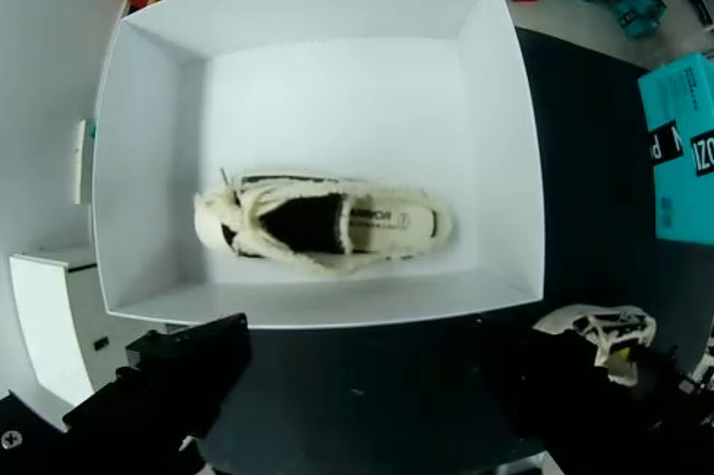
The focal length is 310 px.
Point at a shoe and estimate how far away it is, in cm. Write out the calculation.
Location: (326, 226)
Opposite edges: (317, 273), (325, 180)
Span in the image = √((325 - 317)² + (273 - 180)²) = 93 px
Real span ≈ 8.3 cm
Depth = focal length × real span / span in the image = 310 × 8.3 / 93 = 27.7 cm
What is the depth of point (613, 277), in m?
0.34
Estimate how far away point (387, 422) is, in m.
0.35
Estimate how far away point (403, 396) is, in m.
0.34
